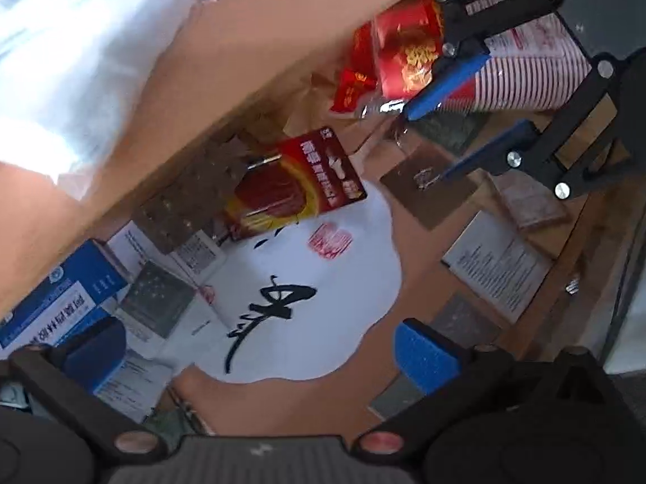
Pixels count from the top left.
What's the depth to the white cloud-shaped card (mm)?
300 mm
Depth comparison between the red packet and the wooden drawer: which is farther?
The red packet
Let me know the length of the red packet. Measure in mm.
110 mm
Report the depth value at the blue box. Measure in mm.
288 mm
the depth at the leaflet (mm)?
284 mm
